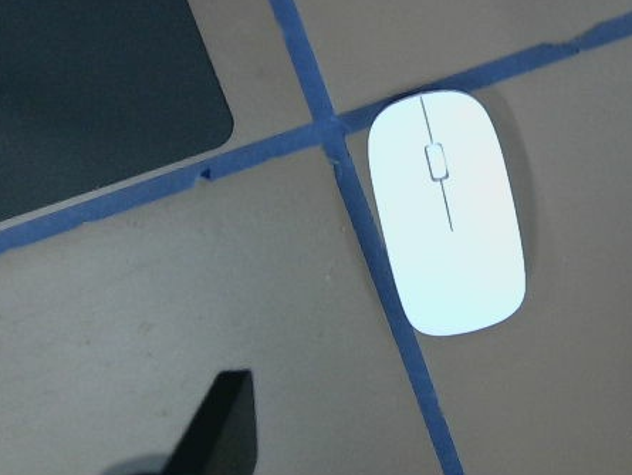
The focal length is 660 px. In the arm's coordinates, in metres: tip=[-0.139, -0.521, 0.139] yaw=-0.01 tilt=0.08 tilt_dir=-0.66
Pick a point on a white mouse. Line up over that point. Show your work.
White mouse: pixel (438, 169)
Going straight down, the gripper lands at: (410, 228)
Error right in the image ≈ 0.012 m
Error up in the image ≈ 0.026 m
Image right, in the arm's axes = (cos(yaw), sin(yaw)) = (cos(-0.01), sin(-0.01)) = (1.000, -0.010)
Image up, in the arm's axes = (-sin(yaw), cos(yaw)) = (0.010, 1.000)
Move = error right · image right + error up · image up = 0.012 · (1.000, -0.010) + 0.026 · (0.010, 1.000) = (0.012, 0.026) m
Goal = tip + move = (-0.139, -0.521) + (0.012, 0.026) = (-0.127, -0.495) m
Length of the move = √(0.012² + 0.026²) = 0.029 m
Lined up before the move (within 0.02 m)? 0.029 ≥ 0.02, so no
